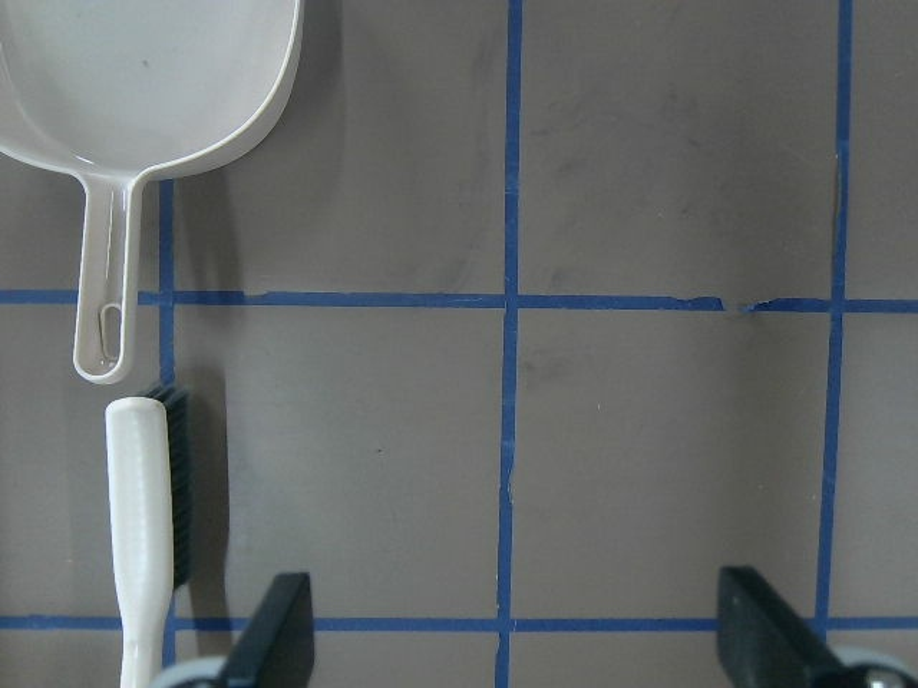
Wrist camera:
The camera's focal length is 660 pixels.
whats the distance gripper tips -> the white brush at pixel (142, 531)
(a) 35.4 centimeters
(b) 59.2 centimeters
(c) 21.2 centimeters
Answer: a
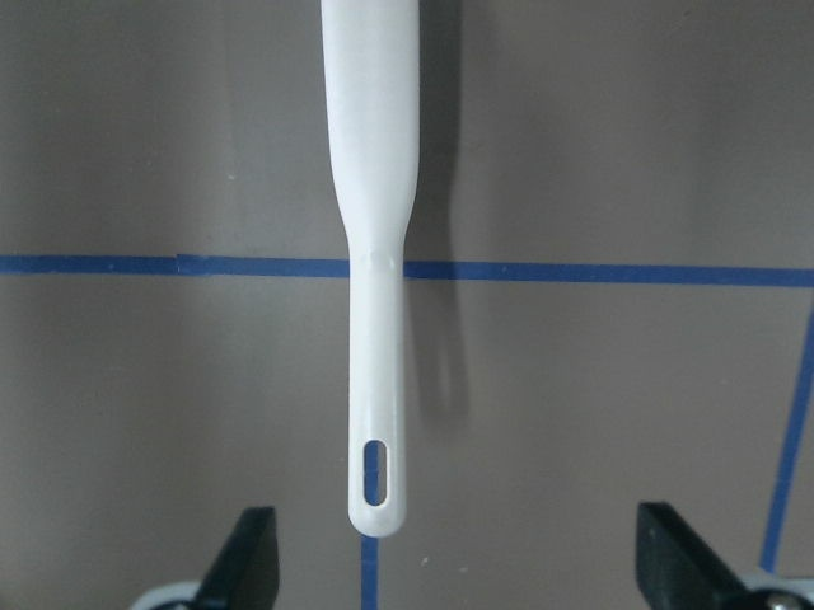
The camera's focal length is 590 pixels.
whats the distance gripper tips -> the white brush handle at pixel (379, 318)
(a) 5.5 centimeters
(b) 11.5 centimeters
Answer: b
